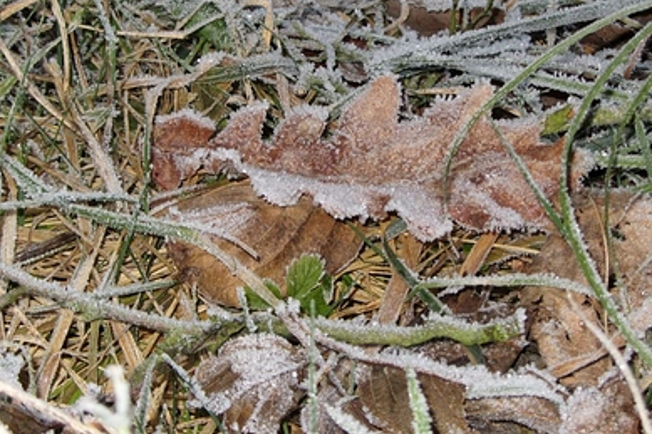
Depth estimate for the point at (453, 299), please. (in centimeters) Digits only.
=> 32.9
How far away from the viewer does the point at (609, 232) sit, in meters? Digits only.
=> 0.326
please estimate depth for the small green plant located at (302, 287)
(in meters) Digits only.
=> 0.320
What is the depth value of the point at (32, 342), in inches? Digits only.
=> 12.6
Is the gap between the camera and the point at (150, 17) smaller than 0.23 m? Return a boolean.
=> False
